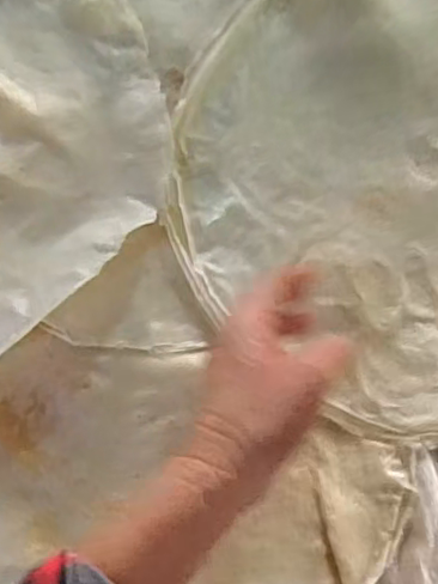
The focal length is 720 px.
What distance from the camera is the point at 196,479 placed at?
31.5 cm

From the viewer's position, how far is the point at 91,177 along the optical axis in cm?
51.4

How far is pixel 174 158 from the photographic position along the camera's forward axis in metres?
0.515

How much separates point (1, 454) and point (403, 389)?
27.5cm

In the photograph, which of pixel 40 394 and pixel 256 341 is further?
pixel 40 394

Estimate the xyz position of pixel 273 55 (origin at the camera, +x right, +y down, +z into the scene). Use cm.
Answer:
(3.4, -16.1, 55.1)

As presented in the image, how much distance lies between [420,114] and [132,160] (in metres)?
0.208

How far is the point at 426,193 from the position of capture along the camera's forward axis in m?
0.551

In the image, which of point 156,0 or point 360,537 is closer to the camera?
point 360,537

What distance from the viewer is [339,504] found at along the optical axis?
48.0 cm

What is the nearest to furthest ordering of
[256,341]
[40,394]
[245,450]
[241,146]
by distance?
[245,450], [256,341], [40,394], [241,146]

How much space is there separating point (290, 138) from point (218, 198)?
0.224 feet

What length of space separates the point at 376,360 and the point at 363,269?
0.063 metres

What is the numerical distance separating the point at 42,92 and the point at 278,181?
177mm

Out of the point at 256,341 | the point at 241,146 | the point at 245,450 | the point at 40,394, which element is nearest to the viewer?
the point at 245,450

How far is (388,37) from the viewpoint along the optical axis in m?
0.561

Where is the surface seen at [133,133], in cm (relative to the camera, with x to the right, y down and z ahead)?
(-6.2, -10.8, 52.3)

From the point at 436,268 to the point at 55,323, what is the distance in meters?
0.267

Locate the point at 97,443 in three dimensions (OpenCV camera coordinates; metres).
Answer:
(-0.081, 0.101, 0.469)

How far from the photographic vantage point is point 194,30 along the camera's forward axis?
0.557 meters

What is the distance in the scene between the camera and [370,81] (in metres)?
0.559

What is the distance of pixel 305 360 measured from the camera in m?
0.342

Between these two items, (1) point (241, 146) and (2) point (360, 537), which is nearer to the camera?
(2) point (360, 537)
